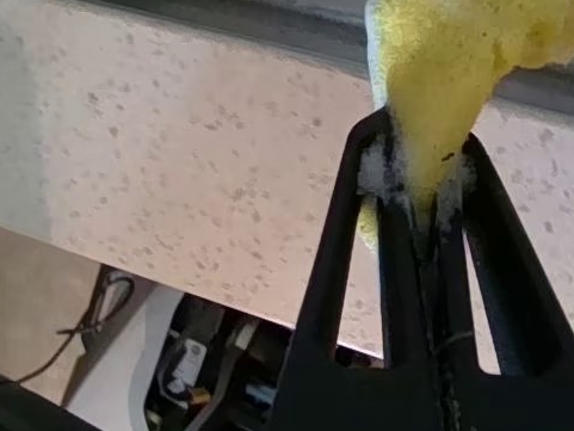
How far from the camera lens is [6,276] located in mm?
1494

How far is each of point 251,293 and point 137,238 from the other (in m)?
0.05

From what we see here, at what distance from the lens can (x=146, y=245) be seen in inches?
12.38

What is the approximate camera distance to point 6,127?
33.0 centimetres

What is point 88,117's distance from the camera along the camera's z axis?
12.42 inches

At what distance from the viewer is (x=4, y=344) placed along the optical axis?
1.51 m

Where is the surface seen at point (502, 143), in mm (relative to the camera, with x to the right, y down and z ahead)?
(74, -25, 259)

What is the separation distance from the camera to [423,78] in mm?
125

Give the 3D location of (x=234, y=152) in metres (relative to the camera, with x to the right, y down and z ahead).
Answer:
(-0.020, -0.025, 0.295)

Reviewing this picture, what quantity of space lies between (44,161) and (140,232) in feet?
0.17

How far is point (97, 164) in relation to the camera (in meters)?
0.32

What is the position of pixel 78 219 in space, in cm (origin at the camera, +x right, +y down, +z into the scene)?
(-8.6, 0.1, 32.4)

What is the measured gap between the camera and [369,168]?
0.13 meters

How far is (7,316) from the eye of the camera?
4.936 feet
